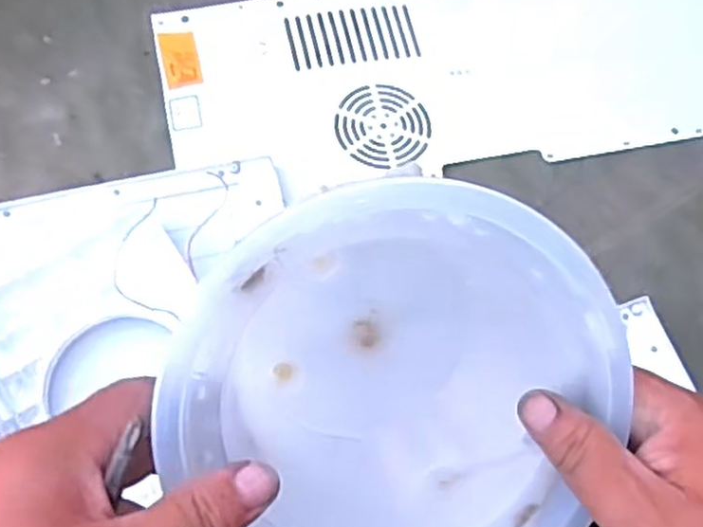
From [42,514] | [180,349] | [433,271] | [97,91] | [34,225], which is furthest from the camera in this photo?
[97,91]

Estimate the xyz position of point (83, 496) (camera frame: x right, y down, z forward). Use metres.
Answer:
(-0.084, 0.074, 0.238)

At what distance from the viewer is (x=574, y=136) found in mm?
900

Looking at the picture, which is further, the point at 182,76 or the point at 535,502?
the point at 182,76

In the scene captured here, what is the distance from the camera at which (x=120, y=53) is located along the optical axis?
36.11 inches

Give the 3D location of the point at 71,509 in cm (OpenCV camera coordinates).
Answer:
(-8.6, 7.6, 23.3)

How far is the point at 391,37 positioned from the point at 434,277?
0.616 meters

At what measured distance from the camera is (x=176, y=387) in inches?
10.01

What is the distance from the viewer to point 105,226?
0.796m

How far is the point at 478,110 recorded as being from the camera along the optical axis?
90.4 cm

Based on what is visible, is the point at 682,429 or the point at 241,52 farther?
the point at 241,52

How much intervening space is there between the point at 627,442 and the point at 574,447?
2.5cm

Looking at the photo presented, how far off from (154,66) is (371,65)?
25.6cm

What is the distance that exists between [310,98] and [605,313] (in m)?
0.682

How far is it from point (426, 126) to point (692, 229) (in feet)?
1.098

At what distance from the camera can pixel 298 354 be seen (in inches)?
15.50

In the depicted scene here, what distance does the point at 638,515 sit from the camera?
253 mm

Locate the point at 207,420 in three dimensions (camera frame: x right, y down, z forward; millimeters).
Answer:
(-53, 58, 277)

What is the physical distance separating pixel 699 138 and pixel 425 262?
2.209 ft

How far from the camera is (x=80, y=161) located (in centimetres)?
87.2

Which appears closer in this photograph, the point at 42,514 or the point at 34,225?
the point at 42,514

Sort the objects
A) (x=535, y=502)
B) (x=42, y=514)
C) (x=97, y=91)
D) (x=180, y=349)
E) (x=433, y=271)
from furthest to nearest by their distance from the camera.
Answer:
(x=97, y=91) → (x=433, y=271) → (x=535, y=502) → (x=180, y=349) → (x=42, y=514)

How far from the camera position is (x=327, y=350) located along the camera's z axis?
0.395 meters
